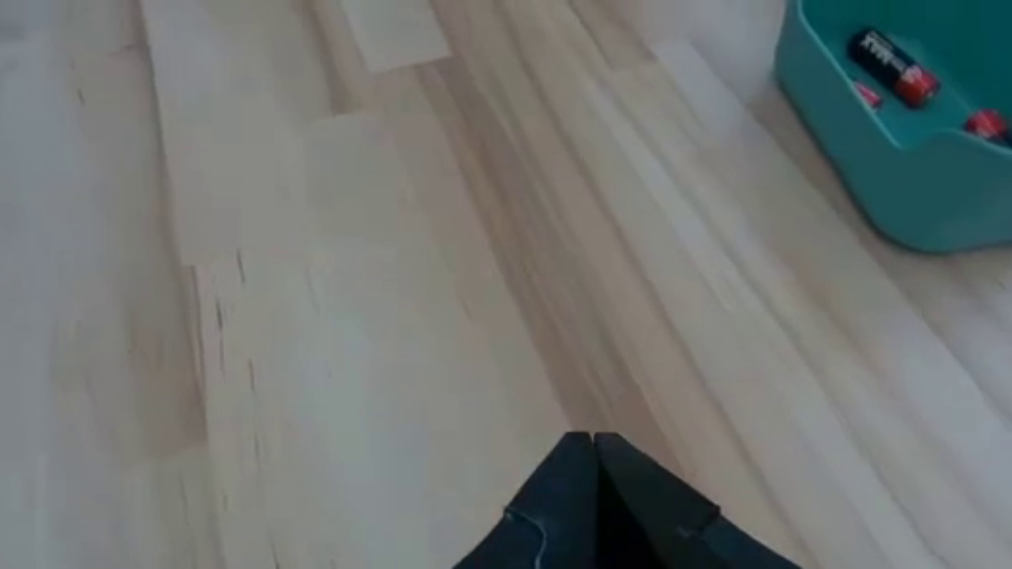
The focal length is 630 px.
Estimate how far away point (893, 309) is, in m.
0.239
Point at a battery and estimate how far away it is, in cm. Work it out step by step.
Location: (881, 58)
Opposite edges: (854, 35), (930, 98)
Apparent size = √((930 - 854)² + (98 - 35)²) = 99 px
True size ≈ 4.6 cm
Depth = focal length × true size / apparent size = 630 × 4.6 / 99 = 29.3 cm
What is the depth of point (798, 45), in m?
0.276
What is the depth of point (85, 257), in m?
0.231
